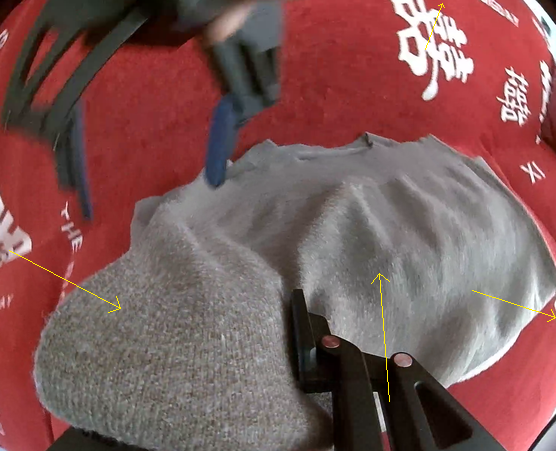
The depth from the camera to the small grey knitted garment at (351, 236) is 15.5 cm.
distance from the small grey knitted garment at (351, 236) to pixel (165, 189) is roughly 26.4 cm
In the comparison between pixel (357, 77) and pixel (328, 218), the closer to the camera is pixel (328, 218).
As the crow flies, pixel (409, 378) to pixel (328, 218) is 11.7 cm.
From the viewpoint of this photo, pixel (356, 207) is 16.8 cm away.
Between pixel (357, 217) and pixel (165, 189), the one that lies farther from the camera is pixel (165, 189).
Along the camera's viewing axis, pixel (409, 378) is 5.4 cm out.
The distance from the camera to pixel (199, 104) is 23.6 cm.
